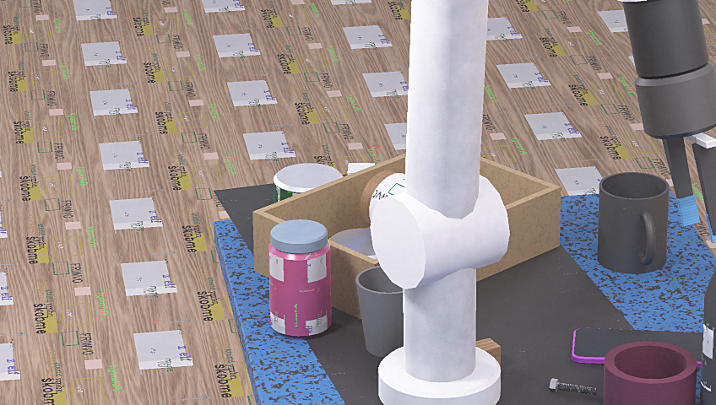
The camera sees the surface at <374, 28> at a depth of 6.65 meters.
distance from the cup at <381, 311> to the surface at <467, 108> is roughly 0.32 meters
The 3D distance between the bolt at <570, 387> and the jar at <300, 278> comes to 0.32 meters.
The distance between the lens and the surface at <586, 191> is 5.75 meters.
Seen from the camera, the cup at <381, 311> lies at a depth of 2.97 meters.
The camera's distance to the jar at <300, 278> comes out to 3.01 meters.
